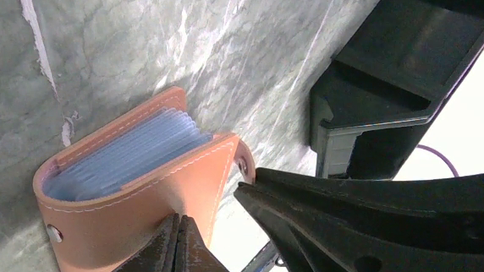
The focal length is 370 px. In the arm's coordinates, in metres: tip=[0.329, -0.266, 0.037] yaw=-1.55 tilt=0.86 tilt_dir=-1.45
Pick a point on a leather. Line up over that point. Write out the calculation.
Leather: pixel (105, 225)
Where the gripper would land: (133, 187)
Error right in the image ~ -0.030 m
Error up in the image ~ 0.023 m, ignoring height (the point only appears below the landing spot because of the viewpoint)
Image right, in the arm's axes = (cos(yaw), sin(yaw)) = (cos(-1.55), sin(-1.55)) = (0.021, -1.000)
Image up, in the arm's axes = (-sin(yaw), cos(yaw)) = (1.000, 0.021)
Move = error right * image right + error up * image up = -0.030 * (0.021, -1.000) + 0.023 * (1.000, 0.021) = (0.022, 0.030) m
Goal = tip + move = (0.329, -0.266) + (0.022, 0.030) = (0.351, -0.236) m
Length of the move = sqrt(0.022**2 + 0.030**2) = 0.037 m
Already lined up (within 0.02 m)? 0.037 >= 0.02, so no
